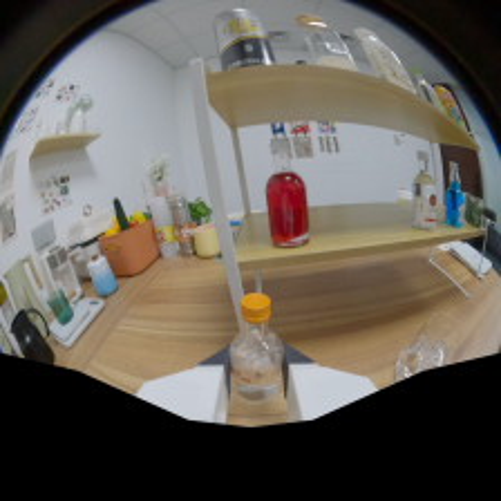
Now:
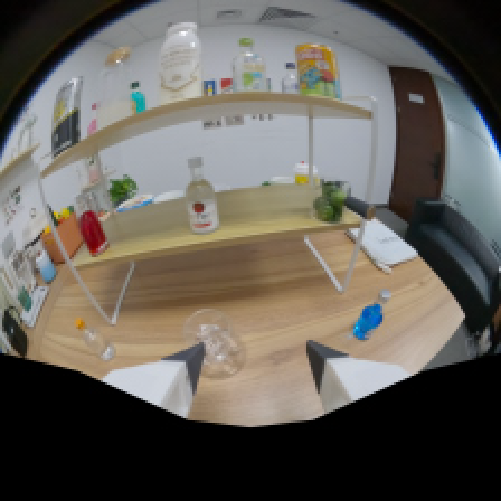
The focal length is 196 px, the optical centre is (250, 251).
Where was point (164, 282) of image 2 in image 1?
[319, 306]
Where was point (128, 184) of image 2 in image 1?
[202, 208]
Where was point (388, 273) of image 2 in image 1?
[483, 281]
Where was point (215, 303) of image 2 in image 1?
[393, 322]
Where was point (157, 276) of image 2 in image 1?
[304, 299]
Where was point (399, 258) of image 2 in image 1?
[486, 268]
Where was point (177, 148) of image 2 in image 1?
[248, 178]
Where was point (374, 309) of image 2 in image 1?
out of view
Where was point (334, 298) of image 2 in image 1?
[467, 303]
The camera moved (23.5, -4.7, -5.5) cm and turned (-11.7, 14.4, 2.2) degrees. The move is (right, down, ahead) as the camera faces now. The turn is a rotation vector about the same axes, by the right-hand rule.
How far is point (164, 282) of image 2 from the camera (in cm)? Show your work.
Match in image 1: (319, 306)
Lens distortion: too large to triangulate
Depth ~ 41.2 cm
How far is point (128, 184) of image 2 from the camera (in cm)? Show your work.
Match in image 1: (202, 208)
Lens distortion: too large to triangulate
Depth ~ 118.1 cm
